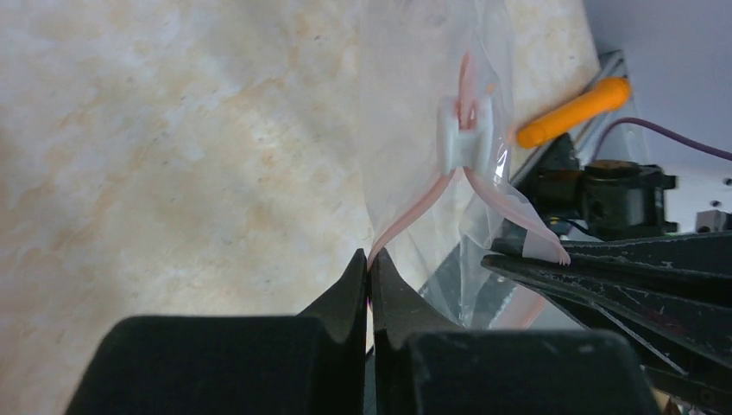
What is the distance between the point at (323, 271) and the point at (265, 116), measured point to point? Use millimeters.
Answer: 142 millimetres
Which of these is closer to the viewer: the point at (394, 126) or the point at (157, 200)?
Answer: The point at (157, 200)
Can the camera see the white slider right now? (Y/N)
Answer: Y
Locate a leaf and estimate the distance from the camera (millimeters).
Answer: Not in this picture
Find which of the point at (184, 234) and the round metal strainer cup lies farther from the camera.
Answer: No round metal strainer cup visible
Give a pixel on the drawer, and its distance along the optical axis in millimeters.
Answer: Not in this picture
